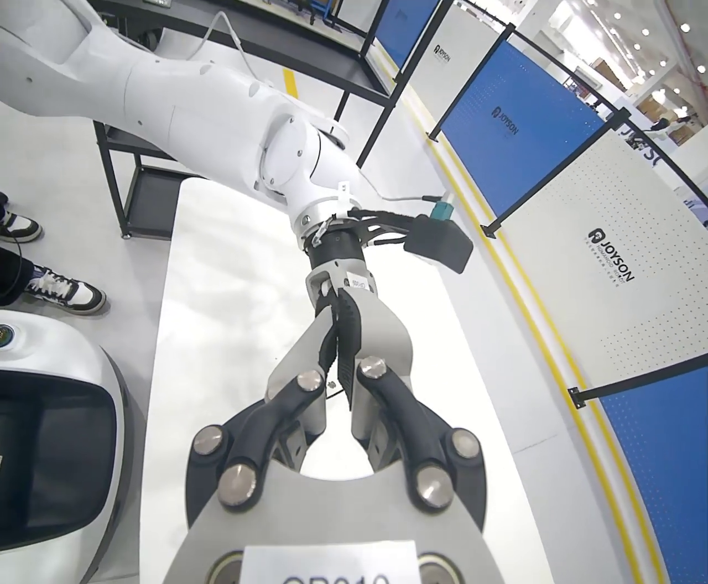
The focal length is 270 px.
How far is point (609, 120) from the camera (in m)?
1.443
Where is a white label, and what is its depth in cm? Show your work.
Position in the image: (382, 562)
Edge pixels: (243, 562), (417, 562)
Apparent span = 417 - 243 = 174 px
Real span ≈ 3.4 cm
Distance from the camera = focal length * real span / apparent span = 270 * 3.4 / 174 = 5.3 cm
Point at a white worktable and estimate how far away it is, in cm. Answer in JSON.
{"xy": [237, 304], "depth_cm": 41.7}
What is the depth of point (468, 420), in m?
0.493
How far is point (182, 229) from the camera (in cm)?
43.6
